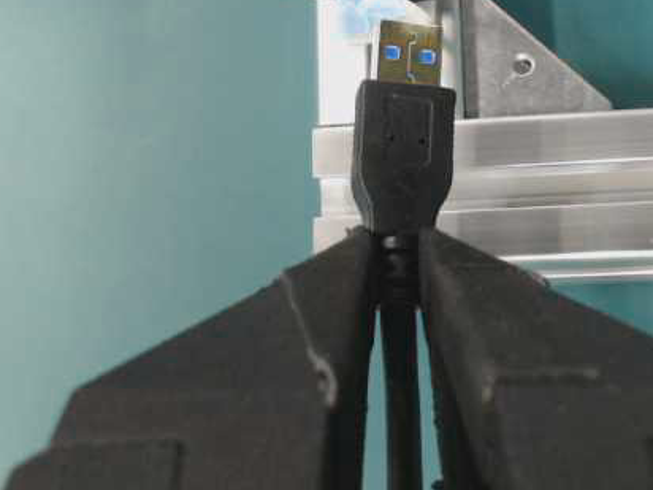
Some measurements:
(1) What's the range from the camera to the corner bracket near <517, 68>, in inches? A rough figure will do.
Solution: Depth: 8 in.
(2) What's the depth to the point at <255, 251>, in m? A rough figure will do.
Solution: Its depth is about 0.23 m.
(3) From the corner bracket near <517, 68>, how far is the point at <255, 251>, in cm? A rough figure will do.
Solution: approx 7 cm
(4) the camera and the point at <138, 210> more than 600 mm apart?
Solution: nope
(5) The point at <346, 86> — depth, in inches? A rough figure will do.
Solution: Maybe 8 in.
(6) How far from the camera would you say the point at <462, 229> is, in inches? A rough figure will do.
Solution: The depth is 8 in.
